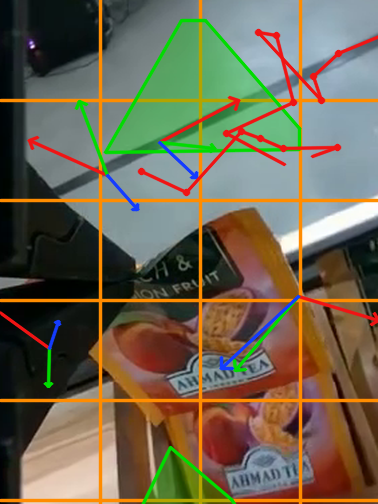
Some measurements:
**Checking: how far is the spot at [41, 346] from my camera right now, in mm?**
63 millimeters

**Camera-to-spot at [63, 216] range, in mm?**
68 millimeters

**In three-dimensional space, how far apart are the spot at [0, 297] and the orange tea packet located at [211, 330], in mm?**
58 millimeters

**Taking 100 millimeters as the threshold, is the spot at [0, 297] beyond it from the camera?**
no

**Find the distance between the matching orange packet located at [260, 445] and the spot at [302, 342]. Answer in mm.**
58 millimeters

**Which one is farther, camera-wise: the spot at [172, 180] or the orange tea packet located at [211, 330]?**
the spot at [172, 180]

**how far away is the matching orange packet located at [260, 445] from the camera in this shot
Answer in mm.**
160 millimeters

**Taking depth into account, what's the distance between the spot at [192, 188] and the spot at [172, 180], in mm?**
97 millimeters

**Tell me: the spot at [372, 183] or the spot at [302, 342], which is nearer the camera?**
the spot at [302, 342]

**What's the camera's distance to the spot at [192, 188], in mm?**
1461 millimeters

